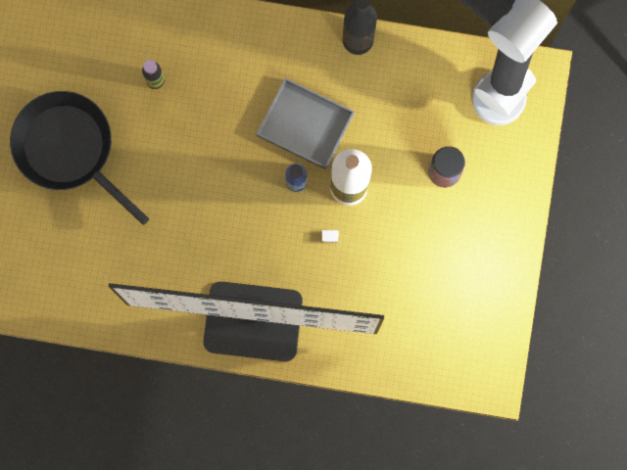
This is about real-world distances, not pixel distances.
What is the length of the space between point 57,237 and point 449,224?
0.93 metres

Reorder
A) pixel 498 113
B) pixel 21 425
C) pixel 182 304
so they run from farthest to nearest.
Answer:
pixel 21 425
pixel 498 113
pixel 182 304

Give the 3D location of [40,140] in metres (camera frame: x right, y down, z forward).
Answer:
(-0.650, -0.225, 3.818)

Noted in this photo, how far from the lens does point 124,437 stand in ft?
14.87

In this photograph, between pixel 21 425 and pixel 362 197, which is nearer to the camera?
pixel 362 197

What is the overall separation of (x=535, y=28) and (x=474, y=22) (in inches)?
45.06

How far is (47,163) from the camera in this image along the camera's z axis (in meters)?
3.81

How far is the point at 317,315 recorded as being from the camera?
134.38 inches

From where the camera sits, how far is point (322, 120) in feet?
12.56

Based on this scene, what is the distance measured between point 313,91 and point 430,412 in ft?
3.82

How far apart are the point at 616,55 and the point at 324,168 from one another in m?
1.30

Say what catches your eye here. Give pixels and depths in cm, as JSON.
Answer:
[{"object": "jar", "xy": [447, 166], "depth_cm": 368.8}]

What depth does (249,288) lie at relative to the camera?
3760mm

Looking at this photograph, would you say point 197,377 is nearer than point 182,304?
No

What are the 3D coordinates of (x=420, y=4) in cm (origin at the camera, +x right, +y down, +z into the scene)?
(28.8, -61.9, 429.9)

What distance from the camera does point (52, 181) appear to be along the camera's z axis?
3.80 metres

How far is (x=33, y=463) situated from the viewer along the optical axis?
4.52 metres

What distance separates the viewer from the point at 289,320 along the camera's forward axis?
11.776ft
